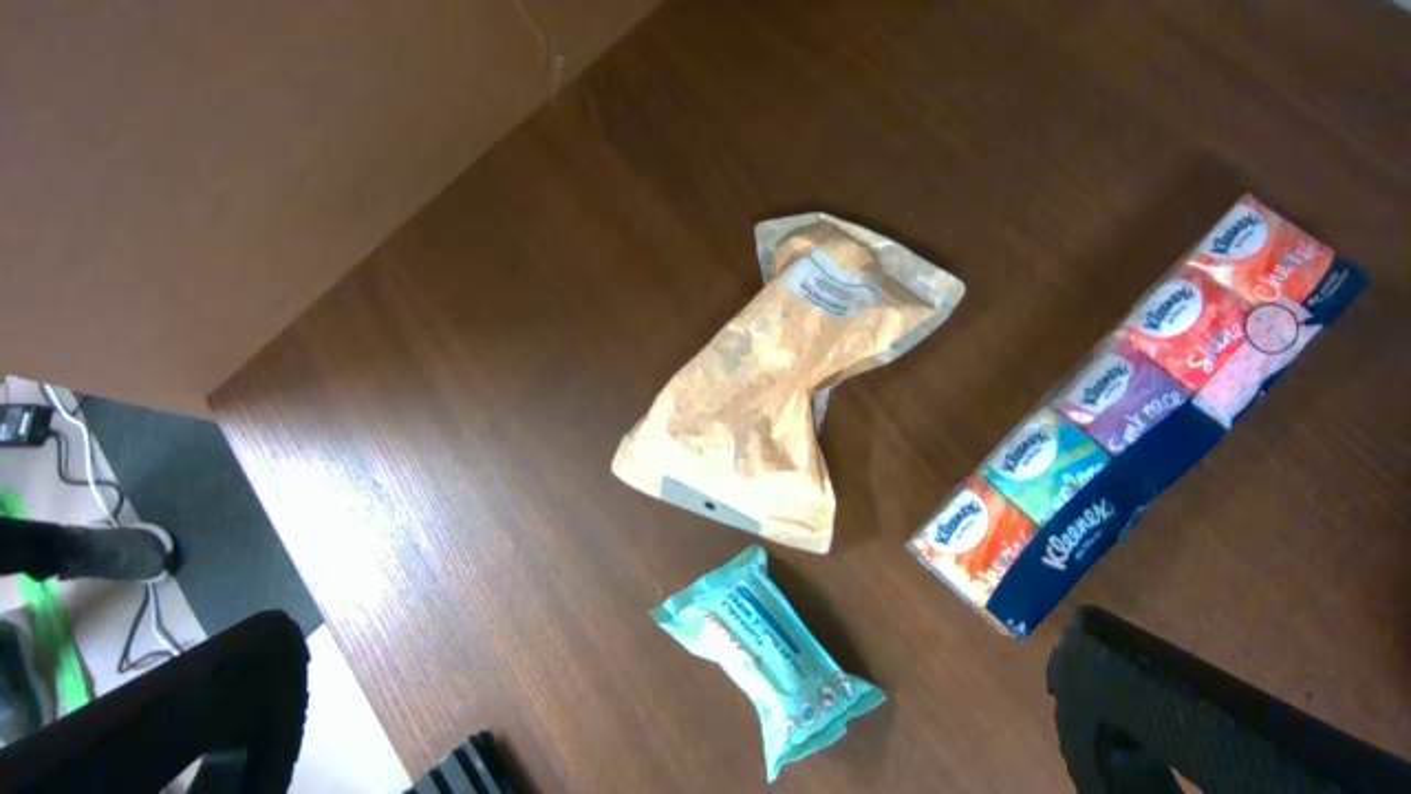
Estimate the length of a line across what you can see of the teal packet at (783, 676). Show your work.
Real size ≈ 11.3 cm
Edges: (711, 574), (830, 743)
Size in the image = √((830 - 711)² + (743 - 574)²) = 207 px
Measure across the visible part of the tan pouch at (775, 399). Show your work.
Real size ≈ 21.5 cm
Edges: (713, 518), (865, 229)
Size in the image = √((865 - 713)² + (518 - 229)²) = 327 px
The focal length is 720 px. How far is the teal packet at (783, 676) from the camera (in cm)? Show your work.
Distance = focal length × real size / size in the image = 720 × 11.3 / 207 = 39.3 cm
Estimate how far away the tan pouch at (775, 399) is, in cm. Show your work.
Distance = focal length × real size / size in the image = 720 × 21.5 / 327 = 47.3 cm
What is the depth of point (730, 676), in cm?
40.8
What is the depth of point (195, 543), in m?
1.494
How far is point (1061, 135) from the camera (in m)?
0.477
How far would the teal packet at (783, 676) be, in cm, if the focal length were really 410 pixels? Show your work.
Distance = focal length × real size / size in the image = 410 × 11.3 / 207 = 22.4 cm
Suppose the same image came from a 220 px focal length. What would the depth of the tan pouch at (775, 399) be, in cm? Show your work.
Distance = focal length × real size / size in the image = 220 × 21.5 / 327 = 14.5 cm
